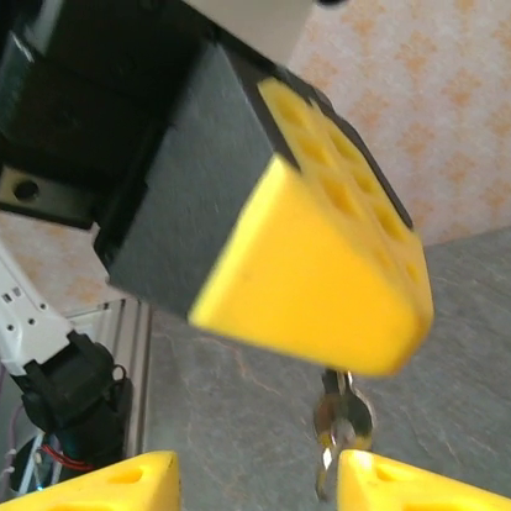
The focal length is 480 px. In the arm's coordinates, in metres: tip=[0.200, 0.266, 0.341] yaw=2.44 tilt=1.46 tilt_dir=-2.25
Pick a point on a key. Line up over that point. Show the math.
Key: at (340, 426)
Spot straight below the gripper: below the image
Error right in the image ≈ 0.017 m
Error up in the image ≈ 0.008 m
Image right, in the arm's axes = (cos(yaw), sin(yaw)) = (cos(2.44), sin(2.44)) = (-0.764, 0.645)
Image up, in the arm's axes = (-sin(yaw), cos(yaw)) = (-0.645, -0.764)
Move = error right · image right + error up · image up = 0.017 · (-0.764, 0.645) + 0.008 · (-0.645, -0.764) = (-0.018, 0.005) m
Target = tip + move = (0.200, 0.266) + (-0.018, 0.005) = (0.182, 0.271) m
Length of the move = √((-0.018)² + 0.005²) = 0.019 m
Lined up to begin with (within 0.02 m)? 0.019 < 0.02, so yes
